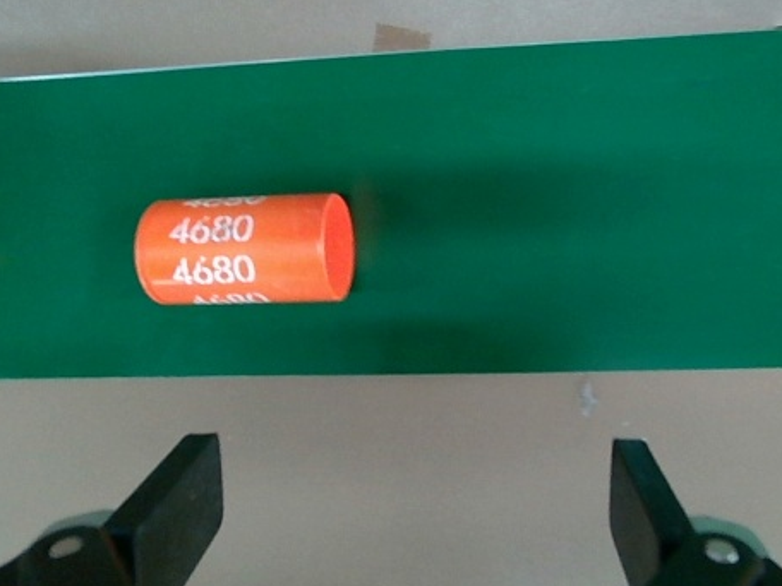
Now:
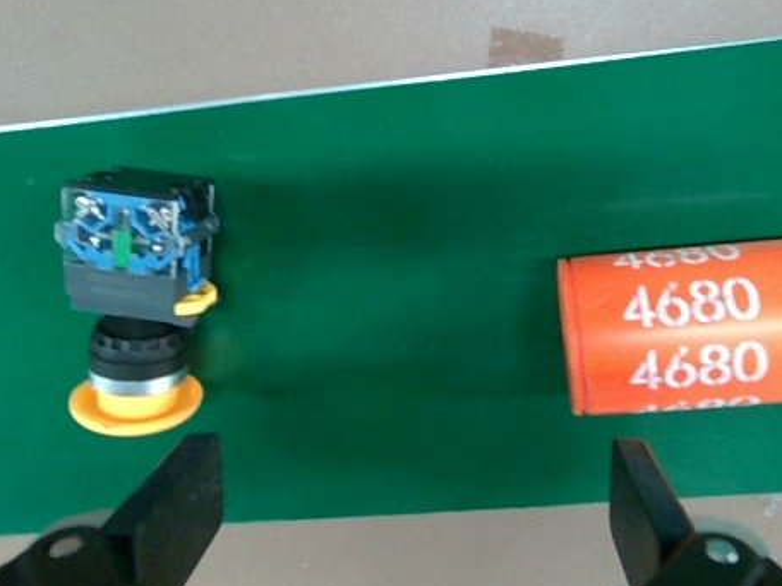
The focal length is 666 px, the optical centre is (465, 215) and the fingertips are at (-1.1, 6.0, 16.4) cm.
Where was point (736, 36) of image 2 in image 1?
[558, 37]
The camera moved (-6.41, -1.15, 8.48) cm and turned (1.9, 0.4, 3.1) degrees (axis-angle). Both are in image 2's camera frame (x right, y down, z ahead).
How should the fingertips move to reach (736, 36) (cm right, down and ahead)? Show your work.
Same point in image 1: (558, 37)
Lens distortion: small
Corrected for the turn = (558, 37) rotated by (-1.9, -0.4, -3.1) degrees = (543, 56)
Shift in x = 543 − 736 = -193 px
Pixels from centre = 543 − 465 = 78 px
Depth = (focal length × move right − pixels from centre × move ahead) ÷ shift = (666 × (-6.41) − 78 × 8.48) ÷ (-193) = (-4269.06 − 661.44) ÷ (-193) = -4930.5 ÷ (-193) = 25.5 cm
Right of the camera = (x − centre x) × depth ÷ focal length = (736 − 465) × 25.5 ÷ 666 = 10.4 cm
Down from the camera = (y − centre y) × depth ÷ focal length = (36 − 215) × 25.5 ÷ 666 = -6.9 cm
From the fingertips = (right, down, depth) − fingertips = (10.4, -6.9, 25.5) − (-1.1, 6.0, 16.4) = (11.5, -12.9, 9.1) cm
Would the fingertips close on that exact spot? no
